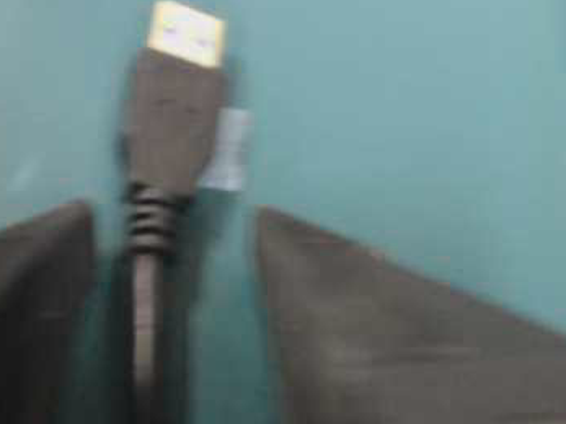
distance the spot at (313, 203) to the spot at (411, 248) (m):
0.017
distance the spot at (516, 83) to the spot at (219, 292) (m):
0.059
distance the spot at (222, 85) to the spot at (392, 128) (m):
0.027
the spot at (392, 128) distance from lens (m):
0.166
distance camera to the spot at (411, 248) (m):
0.165
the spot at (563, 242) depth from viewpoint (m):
0.160
